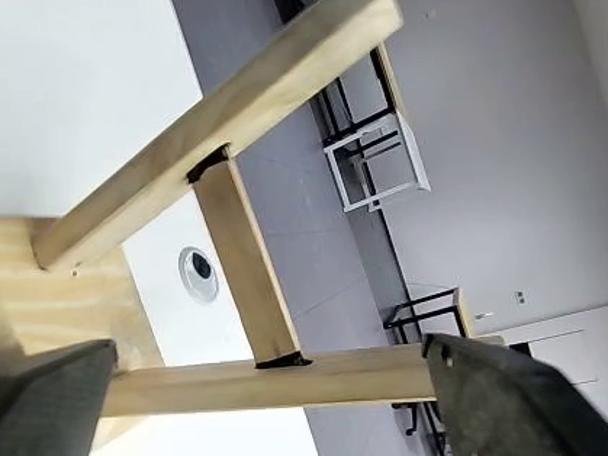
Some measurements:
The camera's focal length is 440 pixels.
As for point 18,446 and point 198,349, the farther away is point 198,349.
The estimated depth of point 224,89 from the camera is 0.177 m.
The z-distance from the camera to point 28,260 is 0.237 m.
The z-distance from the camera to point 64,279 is 0.251 m.
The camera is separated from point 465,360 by 0.081 m.
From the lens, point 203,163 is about 0.195 m away.
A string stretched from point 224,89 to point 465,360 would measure 0.137 m.
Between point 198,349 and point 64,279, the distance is 0.119 m.
